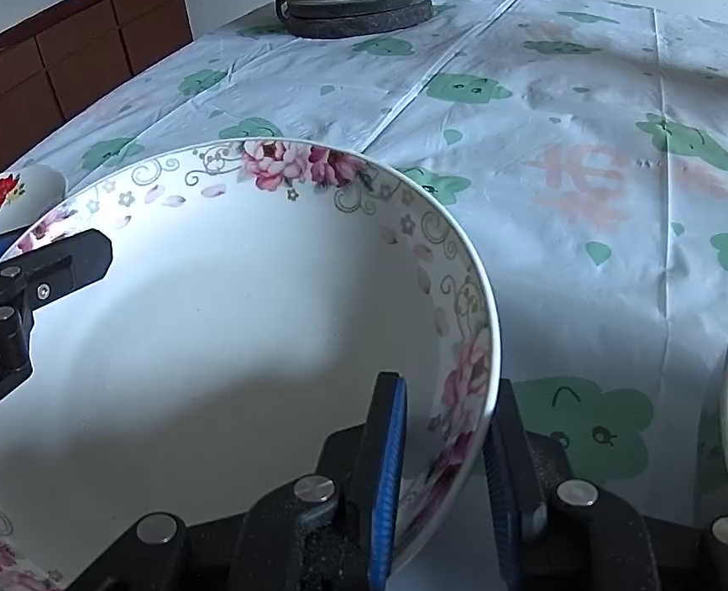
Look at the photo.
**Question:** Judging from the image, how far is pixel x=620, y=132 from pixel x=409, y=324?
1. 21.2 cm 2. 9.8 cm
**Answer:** 1. 21.2 cm

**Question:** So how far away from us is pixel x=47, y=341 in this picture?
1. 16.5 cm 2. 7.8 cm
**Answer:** 1. 16.5 cm

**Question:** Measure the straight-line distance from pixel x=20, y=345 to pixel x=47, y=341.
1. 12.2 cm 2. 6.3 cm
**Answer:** 2. 6.3 cm

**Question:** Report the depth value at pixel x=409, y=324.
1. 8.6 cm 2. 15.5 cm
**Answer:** 2. 15.5 cm

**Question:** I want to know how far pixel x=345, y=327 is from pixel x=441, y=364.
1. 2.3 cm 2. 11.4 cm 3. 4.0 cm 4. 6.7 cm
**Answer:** 3. 4.0 cm

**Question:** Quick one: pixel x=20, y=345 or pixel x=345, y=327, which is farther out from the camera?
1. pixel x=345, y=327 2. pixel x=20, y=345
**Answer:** 1. pixel x=345, y=327

